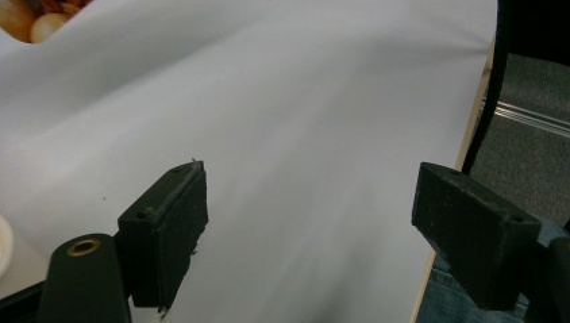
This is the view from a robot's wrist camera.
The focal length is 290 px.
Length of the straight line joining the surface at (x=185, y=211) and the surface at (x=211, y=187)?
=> around 99 millimetres
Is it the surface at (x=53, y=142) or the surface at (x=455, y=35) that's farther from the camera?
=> the surface at (x=455, y=35)
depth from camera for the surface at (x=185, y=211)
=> around 83 millimetres
